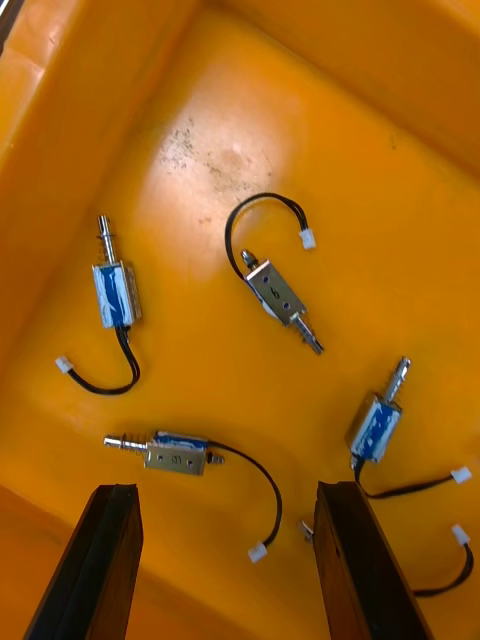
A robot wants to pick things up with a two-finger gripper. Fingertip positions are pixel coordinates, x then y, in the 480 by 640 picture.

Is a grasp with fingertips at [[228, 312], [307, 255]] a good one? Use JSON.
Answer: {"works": true}

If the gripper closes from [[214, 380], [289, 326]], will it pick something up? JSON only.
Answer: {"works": false, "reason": "finger_hits_object"}

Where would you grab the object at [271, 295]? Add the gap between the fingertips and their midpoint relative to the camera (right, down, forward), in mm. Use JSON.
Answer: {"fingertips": [[257, 334], [319, 286]], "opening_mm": 38, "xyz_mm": [28, 0, 191]}

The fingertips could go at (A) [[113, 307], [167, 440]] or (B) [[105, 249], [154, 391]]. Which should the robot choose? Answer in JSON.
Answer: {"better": "B", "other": "finger_hits_object"}

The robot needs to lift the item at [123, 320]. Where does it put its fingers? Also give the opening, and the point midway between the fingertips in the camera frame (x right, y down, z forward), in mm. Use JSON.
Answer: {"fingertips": [[91, 333], [166, 318]], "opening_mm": 39, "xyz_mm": [-51, 8, 196]}

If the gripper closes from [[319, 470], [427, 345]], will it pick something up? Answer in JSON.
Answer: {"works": true}

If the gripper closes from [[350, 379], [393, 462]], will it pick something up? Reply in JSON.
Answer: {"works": true}

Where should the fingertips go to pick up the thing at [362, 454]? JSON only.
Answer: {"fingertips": [[340, 397], [409, 427]]}

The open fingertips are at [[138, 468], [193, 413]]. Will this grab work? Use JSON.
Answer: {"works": true}

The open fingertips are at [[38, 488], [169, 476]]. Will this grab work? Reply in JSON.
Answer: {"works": false, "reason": "misses"}

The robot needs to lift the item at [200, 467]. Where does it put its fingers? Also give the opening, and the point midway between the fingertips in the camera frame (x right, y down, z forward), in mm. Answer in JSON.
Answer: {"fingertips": [[154, 477], [160, 412]], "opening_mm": 36, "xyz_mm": [-38, 71, 205]}

